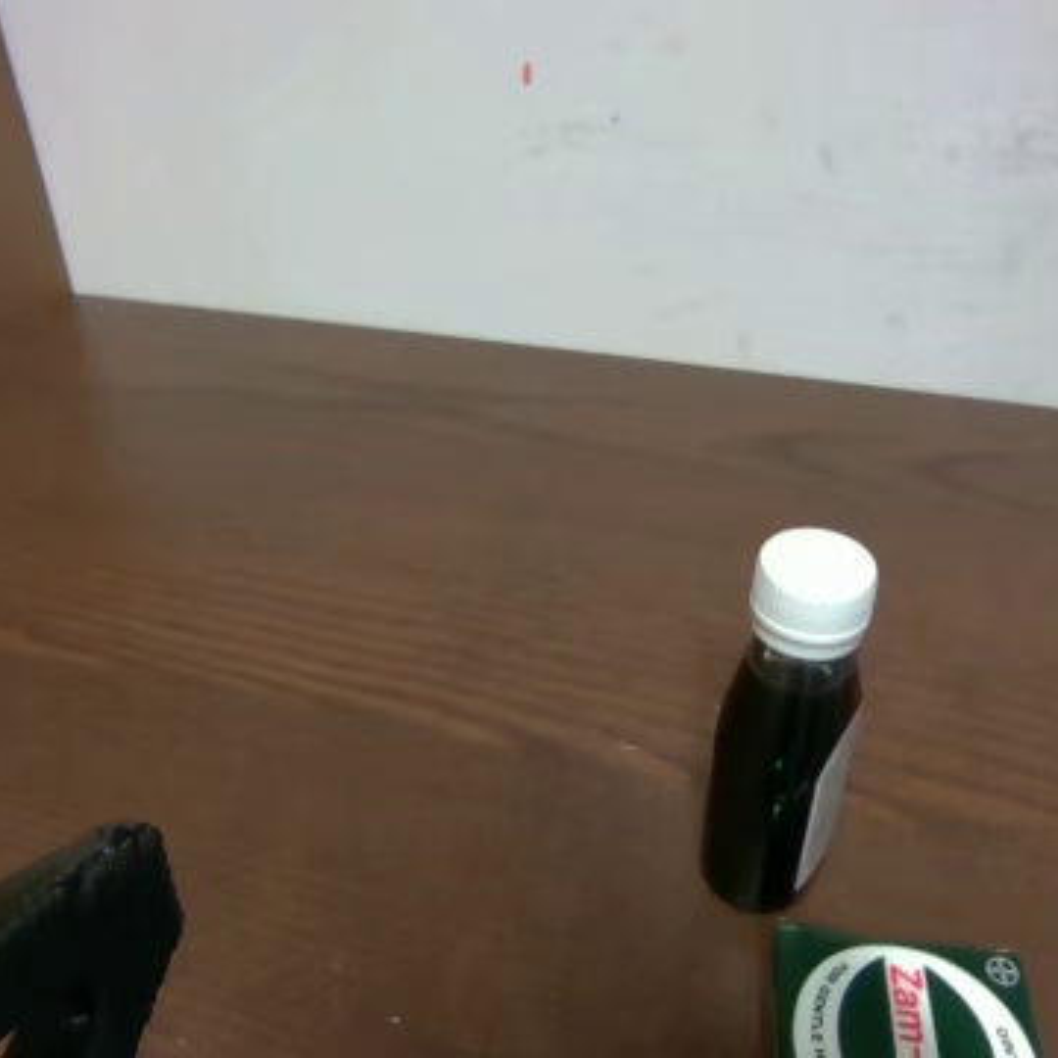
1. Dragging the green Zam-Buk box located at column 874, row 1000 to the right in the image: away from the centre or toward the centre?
Away from the centre.
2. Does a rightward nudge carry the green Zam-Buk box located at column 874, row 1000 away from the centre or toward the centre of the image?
Away from the centre.
